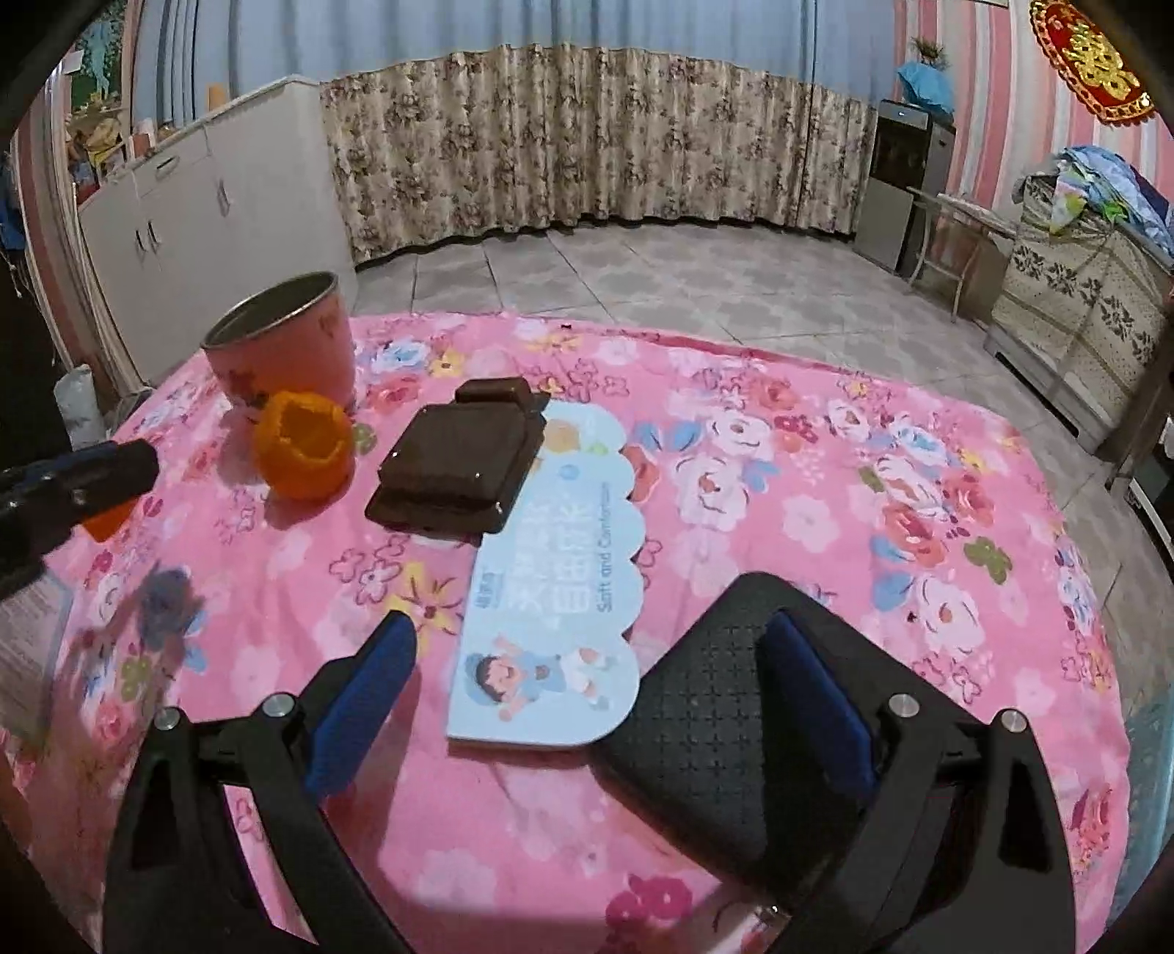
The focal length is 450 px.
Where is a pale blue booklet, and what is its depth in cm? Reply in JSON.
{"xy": [548, 671], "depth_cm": 11.3}
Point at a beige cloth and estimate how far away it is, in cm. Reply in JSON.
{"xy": [507, 137], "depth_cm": 153.2}
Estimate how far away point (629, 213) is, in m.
1.972
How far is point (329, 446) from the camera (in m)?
0.160
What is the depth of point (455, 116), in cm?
139.3
